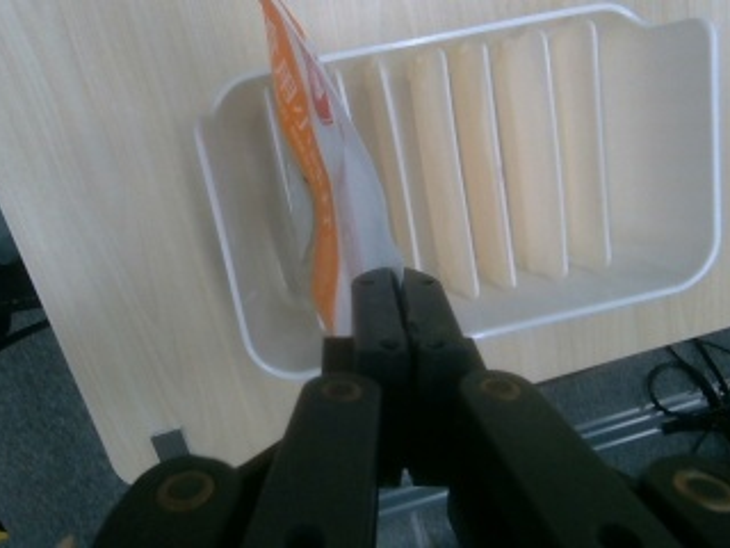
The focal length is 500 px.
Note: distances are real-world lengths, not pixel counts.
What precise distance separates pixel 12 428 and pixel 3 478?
11.7 centimetres

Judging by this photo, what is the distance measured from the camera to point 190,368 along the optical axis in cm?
31.4

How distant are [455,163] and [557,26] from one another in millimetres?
83

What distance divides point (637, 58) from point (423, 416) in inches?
10.19

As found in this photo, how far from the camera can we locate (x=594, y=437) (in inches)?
43.55

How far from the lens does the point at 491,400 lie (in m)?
0.07

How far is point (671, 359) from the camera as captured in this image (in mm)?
1087

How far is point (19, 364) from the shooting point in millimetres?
885

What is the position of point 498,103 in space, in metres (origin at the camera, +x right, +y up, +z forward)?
(0.073, 0.093, 0.275)

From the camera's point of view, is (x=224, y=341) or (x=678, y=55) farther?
(x=224, y=341)

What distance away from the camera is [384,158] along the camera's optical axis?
29.0 cm

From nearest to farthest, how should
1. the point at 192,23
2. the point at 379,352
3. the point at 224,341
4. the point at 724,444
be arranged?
the point at 379,352
the point at 192,23
the point at 224,341
the point at 724,444

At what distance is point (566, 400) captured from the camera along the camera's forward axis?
1.08 metres

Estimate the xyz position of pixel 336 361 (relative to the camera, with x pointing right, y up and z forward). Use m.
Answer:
(-0.005, -0.016, 0.090)

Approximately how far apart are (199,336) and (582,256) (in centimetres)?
23.5

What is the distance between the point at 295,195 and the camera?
28.8 centimetres

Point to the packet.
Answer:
(320, 181)

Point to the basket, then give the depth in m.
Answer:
(662, 138), 0.259 m

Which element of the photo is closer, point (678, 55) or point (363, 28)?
point (678, 55)
